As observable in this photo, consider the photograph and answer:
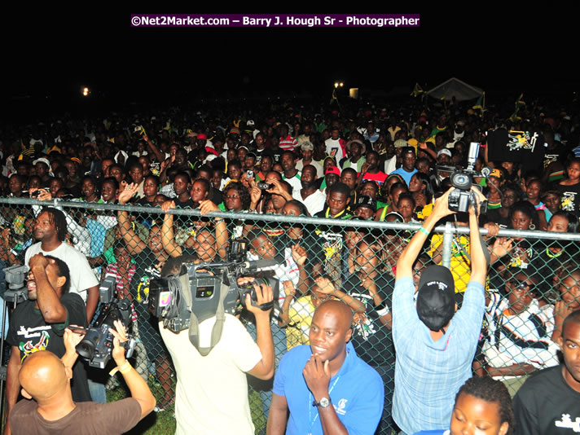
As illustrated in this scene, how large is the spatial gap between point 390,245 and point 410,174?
13.4 feet

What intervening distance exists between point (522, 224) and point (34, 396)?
461 centimetres

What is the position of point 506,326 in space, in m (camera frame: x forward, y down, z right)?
(4.07, 0.88, 1.75)

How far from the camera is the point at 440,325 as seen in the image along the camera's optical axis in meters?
3.10

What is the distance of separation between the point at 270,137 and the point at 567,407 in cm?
967

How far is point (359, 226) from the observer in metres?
3.64

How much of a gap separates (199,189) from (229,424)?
12.1ft

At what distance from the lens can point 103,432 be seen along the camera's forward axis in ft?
9.77

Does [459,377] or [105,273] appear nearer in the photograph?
[459,377]

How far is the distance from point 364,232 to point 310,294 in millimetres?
827

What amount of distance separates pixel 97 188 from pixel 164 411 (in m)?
4.36

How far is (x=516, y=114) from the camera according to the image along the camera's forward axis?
600 inches

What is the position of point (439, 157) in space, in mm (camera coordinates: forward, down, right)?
(9105, -1087, 2712)

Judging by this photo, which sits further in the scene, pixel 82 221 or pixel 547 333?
pixel 82 221

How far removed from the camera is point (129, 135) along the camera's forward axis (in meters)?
15.7

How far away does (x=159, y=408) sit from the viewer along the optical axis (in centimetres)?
531

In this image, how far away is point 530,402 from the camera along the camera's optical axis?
3.05 m

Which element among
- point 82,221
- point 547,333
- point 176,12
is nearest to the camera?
point 547,333

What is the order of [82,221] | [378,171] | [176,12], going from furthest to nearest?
[176,12] → [378,171] → [82,221]

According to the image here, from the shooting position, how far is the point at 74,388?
4.03 metres

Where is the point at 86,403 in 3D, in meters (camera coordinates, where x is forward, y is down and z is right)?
(3.07, 1.15, -1.26)

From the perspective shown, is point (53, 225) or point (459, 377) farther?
point (53, 225)

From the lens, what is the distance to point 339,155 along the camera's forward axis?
10888mm
